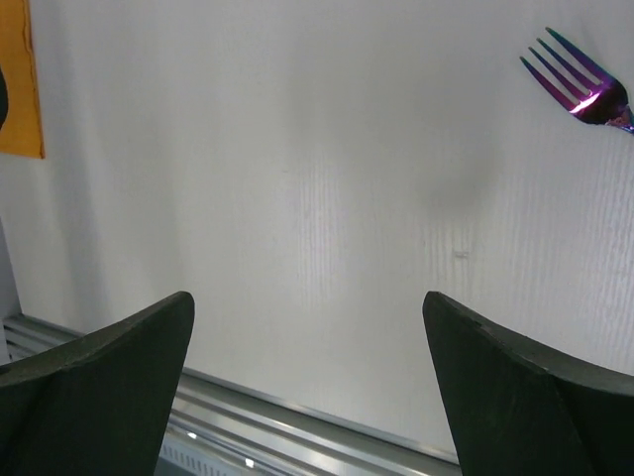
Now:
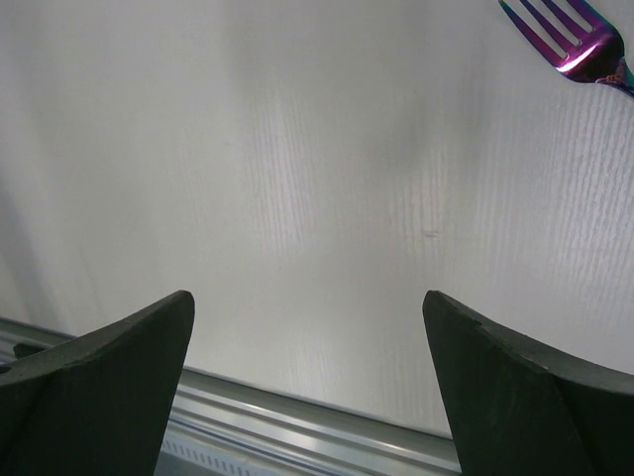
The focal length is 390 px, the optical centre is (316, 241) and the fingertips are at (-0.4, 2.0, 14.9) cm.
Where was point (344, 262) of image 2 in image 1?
[380, 280]
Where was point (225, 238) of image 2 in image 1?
[271, 255]
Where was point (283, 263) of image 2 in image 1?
[324, 279]
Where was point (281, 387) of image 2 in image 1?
[310, 404]
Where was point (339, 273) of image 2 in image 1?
[374, 290]
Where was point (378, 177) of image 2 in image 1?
[416, 202]
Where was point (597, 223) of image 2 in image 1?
[614, 247]
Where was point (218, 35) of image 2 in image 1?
[283, 83]
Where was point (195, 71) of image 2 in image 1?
[261, 111]
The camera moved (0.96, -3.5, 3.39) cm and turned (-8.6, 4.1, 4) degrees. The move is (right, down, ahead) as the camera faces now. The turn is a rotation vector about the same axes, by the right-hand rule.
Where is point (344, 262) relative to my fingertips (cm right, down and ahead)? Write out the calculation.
In image 1: (380, 280)
Lens distortion: small
Without the rotation = (380, 280) rotated by (8.6, -4.1, -4) degrees = (352, 218)
Parallax in y = 218 − 262 = -44 px
Pixels from centre = 218 − 241 = -23 px
Depth = (focal length × move down − pixels from centre × move ahead) / parallax = (390 × (-3.5) − (-23) × 3.39) / (-44) = (-1365 − (-77.97)) / (-44) = -1287.03 / (-44) = 29.3 cm
Right of the camera = (x − centre x) × depth / focal length = (344 − 316) × 29.3 / 390 = 2.1 cm
Down from the camera = (y − centre y) × depth / focal length = (262 − 241) × 29.3 / 390 = 1.6 cm
Offset = (right, down, depth) − fingertips = (2.1, 1.6, 29.3) − (-0.4, 2.0, 14.9) = (2.5, -0.4, 14.4) cm
Is that point where the fingertips would close? no
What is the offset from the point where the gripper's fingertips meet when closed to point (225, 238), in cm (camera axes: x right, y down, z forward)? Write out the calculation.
In image 1: (271, 255)
Lens distortion: small
Without the rotation = (271, 255) rotated by (8.6, -4.1, -4) degrees = (241, 200)
Parallax in y = 200 − 238 = -38 px
Pixels from centre = 200 − 241 = -41 px
Depth = (focal length × move down − pixels from centre × move ahead) / parallax = (390 × (-3.5) − (-41) × 3.39) / (-38) = (-1365 − (-138.99)) / (-38) = -1226.01 / (-38) = 32.3 cm
Right of the camera = (x − centre x) × depth / focal length = (225 − 316) × 32.3 / 390 = -7.5 cm
Down from the camera = (y − centre y) × depth / focal length = (238 − 241) × 32.3 / 390 = -0.2 cm
Offset = (right, down, depth) − fingertips = (-7.5, -0.2, 32.3) − (-0.4, 2.0, 14.9) = (-7.1, -2.2, 17.4) cm
Is that point where the fingertips would close? no
